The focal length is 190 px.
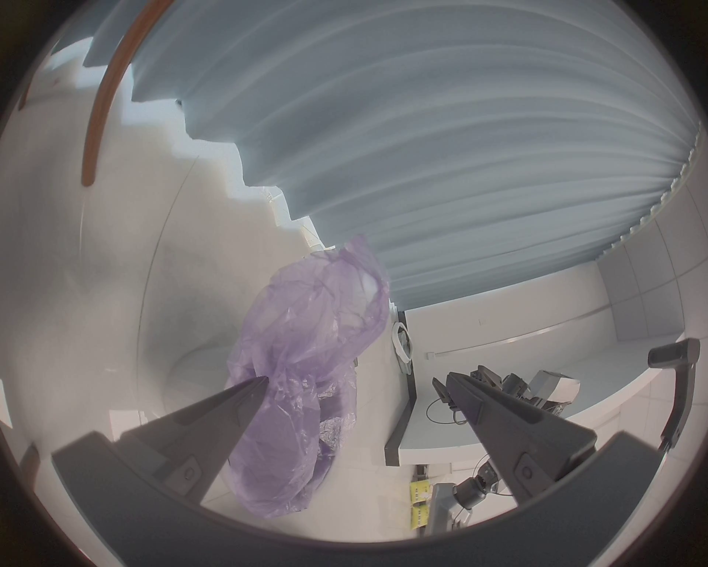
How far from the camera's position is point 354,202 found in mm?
669

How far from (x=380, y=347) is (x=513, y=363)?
64.98 inches

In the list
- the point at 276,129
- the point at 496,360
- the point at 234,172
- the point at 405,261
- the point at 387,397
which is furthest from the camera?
the point at 496,360

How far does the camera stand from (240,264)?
43.8 centimetres

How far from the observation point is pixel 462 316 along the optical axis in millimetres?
1984

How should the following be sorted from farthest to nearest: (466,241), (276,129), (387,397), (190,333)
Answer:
(387,397), (466,241), (276,129), (190,333)

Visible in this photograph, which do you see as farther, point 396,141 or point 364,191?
point 364,191

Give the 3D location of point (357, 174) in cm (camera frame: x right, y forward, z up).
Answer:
(1.1, 52.4, 32.8)

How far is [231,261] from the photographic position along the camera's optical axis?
16.21 inches

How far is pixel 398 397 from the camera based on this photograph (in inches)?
61.16

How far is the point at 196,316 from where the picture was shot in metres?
0.31

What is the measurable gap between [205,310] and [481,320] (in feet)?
7.76

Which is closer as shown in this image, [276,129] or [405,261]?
[276,129]

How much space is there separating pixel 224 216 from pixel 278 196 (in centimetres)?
24.5

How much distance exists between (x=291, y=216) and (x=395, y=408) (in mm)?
1579

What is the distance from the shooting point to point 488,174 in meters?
0.51

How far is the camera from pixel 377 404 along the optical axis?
3.521 ft

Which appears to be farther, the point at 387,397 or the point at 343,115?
the point at 387,397

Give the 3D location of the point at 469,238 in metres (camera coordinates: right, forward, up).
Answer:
(0.590, 0.869, 0.234)

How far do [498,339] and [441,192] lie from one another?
1990mm

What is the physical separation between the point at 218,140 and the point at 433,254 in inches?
41.08

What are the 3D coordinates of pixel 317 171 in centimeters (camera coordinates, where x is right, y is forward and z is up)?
(-11.1, 52.9, 34.3)

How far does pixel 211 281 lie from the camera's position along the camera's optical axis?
35.1 centimetres
